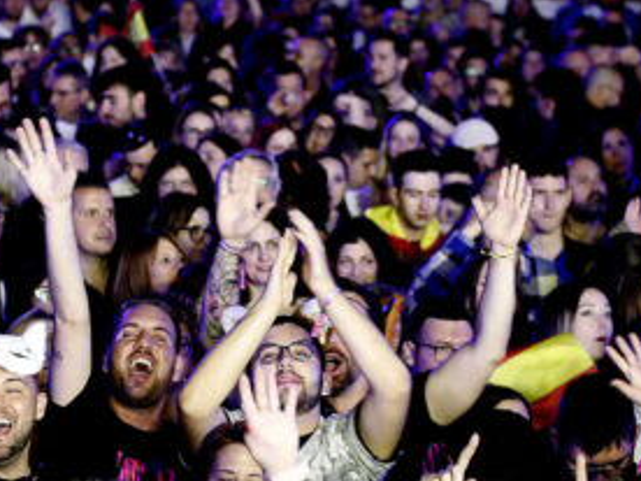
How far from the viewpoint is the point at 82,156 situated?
7538 mm

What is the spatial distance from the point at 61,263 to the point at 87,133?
3.32 metres

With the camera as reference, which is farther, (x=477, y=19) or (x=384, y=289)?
(x=477, y=19)

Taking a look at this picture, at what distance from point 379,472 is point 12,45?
17.5ft

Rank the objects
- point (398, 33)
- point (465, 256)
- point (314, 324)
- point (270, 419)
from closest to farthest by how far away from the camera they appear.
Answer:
point (270, 419)
point (314, 324)
point (465, 256)
point (398, 33)

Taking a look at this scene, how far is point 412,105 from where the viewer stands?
395 inches

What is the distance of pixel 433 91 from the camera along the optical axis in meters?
10.4

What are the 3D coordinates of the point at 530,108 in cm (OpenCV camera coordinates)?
(112, -70, 1013)

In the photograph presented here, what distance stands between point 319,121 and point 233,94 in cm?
56

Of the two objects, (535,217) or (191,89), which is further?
(191,89)

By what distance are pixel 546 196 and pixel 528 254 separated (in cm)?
25

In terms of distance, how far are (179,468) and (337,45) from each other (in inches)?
244

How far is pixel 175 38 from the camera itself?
10.8 metres

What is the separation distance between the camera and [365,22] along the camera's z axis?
11920 millimetres

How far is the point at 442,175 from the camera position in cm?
822

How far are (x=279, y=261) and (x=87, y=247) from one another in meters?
1.87

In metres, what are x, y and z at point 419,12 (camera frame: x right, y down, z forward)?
(0.65, -1.49, 12.48)

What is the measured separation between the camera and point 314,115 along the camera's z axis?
9160 mm

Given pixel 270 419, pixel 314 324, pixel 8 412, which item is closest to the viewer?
pixel 270 419

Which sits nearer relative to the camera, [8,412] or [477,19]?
[8,412]

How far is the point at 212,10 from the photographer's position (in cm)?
1208

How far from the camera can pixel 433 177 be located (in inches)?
302

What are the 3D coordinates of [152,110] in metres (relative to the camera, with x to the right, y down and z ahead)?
(-0.79, -0.61, 8.94)
